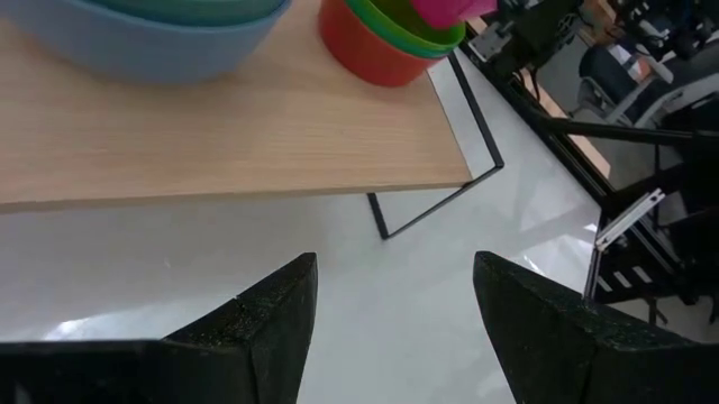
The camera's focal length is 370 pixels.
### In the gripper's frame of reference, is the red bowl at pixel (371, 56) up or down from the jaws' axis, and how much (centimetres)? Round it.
The up/down move of the end effector in its own frame that lines it up with the red bowl at pixel (371, 56) is 7 cm up.

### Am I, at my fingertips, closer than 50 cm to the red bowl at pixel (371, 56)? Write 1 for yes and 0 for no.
1

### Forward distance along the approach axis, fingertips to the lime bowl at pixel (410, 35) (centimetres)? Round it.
The lime bowl at pixel (410, 35): 18 cm.

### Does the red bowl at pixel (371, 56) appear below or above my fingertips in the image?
The red bowl at pixel (371, 56) appears above the fingertips in the image.

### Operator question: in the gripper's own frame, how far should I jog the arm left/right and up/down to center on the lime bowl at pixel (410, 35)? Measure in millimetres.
The sideways and vertical offset from the gripper's axis to the lime bowl at pixel (410, 35) is 22 mm right and 81 mm up.

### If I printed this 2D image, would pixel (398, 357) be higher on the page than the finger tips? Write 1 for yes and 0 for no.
0.

